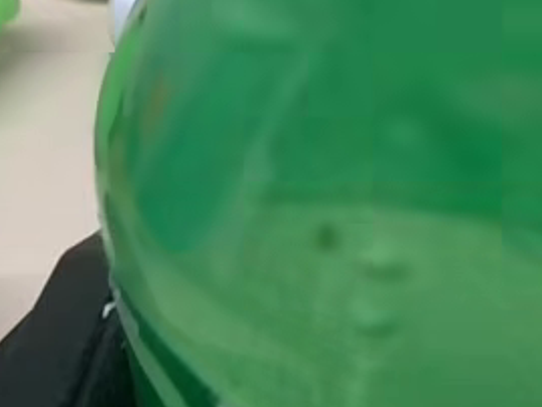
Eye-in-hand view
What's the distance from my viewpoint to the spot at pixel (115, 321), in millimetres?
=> About 72 mm.
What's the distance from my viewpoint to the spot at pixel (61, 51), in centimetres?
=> 26.5 cm or so.
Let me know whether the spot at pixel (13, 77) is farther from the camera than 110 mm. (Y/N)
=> Y.
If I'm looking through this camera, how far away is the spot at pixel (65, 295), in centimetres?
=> It's about 7.6 cm away.
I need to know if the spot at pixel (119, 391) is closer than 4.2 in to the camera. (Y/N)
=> Y.
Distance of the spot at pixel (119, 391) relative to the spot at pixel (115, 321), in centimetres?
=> roughly 0.6 cm
